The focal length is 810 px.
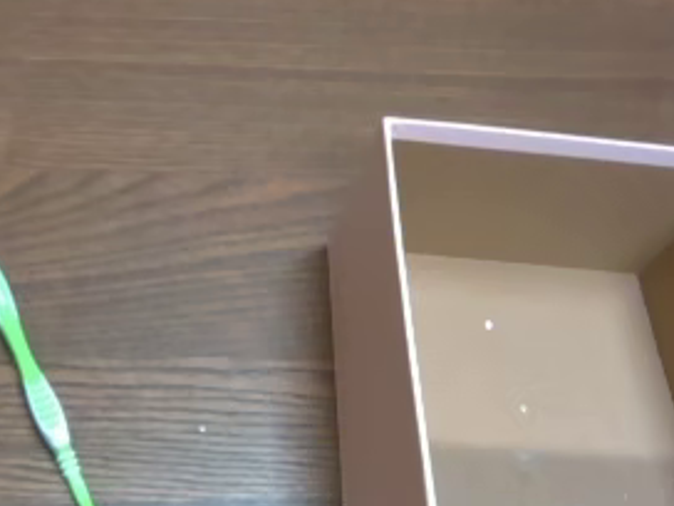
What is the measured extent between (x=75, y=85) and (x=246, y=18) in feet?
0.43

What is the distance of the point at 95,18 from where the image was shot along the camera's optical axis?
514 mm

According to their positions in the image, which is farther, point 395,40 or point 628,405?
point 395,40

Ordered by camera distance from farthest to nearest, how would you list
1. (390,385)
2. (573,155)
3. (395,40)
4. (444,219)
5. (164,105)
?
1. (395,40)
2. (164,105)
3. (444,219)
4. (573,155)
5. (390,385)

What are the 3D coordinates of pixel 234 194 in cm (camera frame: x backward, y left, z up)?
(-46.1, 6.0, 3.3)

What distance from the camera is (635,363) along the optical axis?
0.46 meters

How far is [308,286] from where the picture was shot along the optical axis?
0.44m

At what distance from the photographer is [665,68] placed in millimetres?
617

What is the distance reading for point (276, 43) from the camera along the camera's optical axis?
1.776 feet

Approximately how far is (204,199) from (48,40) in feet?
0.51

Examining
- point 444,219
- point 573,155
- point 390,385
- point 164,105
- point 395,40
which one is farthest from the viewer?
point 395,40

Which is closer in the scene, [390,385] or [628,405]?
[390,385]

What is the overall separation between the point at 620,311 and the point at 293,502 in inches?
8.78

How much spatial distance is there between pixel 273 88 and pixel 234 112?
0.04 metres

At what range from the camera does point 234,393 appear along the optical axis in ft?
1.28

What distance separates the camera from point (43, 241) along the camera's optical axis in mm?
412

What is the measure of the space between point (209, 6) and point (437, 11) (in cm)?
16.2

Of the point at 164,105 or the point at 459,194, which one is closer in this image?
the point at 459,194

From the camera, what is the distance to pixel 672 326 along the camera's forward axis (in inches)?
18.26

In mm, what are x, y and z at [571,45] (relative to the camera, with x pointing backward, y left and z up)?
(-607, -158, 143)

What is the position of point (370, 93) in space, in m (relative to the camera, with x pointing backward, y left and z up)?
(-0.534, -0.018, 0.102)

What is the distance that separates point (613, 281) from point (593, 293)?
0.67 inches

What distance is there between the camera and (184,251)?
1.413 feet
